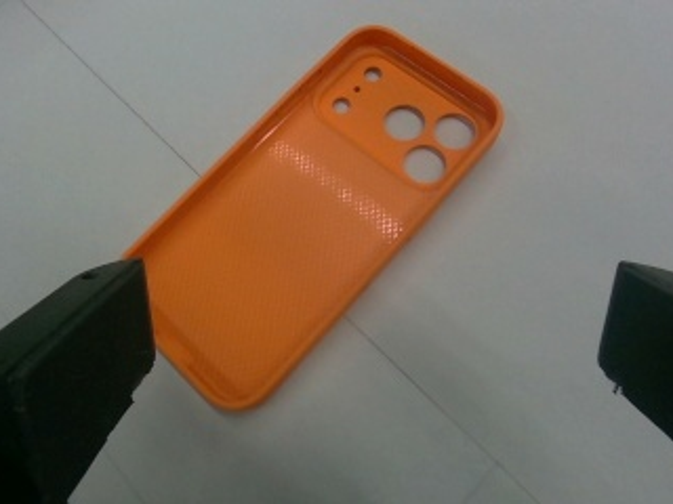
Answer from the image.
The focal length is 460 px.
Seen from the camera, which is farther off, the spot at pixel 236,169 or the spot at pixel 512,427? Reply in plain English.
Probably the spot at pixel 236,169.
Give me the range from the camera to the spot at pixel 162,379. Reply in plain English.
The spot at pixel 162,379 sits about 16.2 cm away.
The spot at pixel 436,332: less than 13 cm from camera?
nope
The spot at pixel 312,324 — depth? Reply in plain English.
It's 16.3 cm away.
